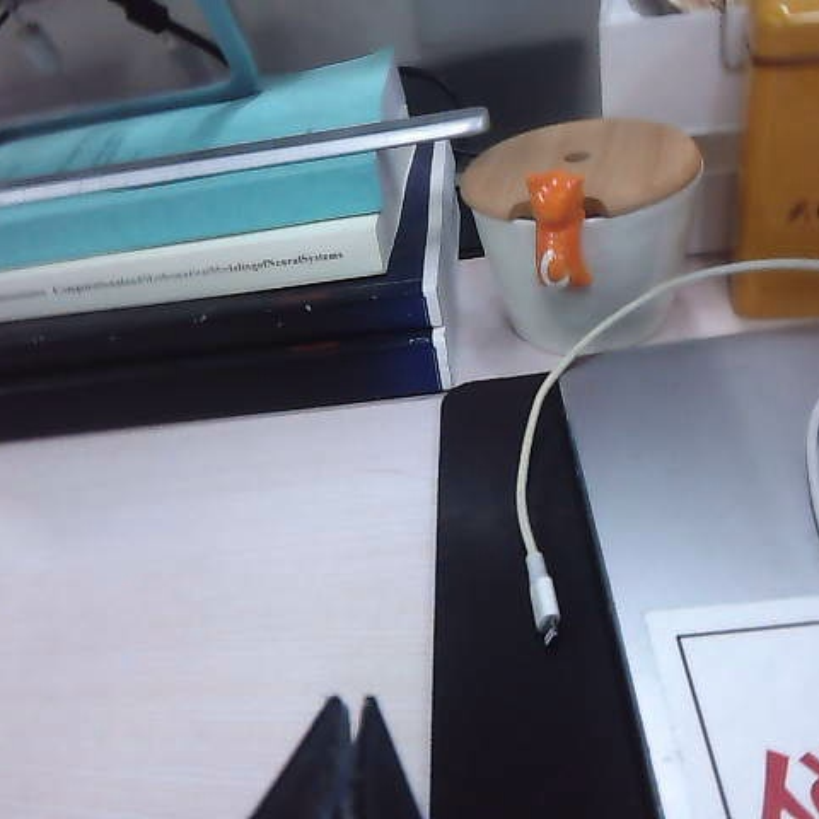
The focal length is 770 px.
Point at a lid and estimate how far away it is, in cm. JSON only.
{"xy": [635, 162], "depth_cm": 33.9}
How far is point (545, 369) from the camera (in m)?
0.364
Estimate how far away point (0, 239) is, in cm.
36.8
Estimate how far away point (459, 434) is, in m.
0.329
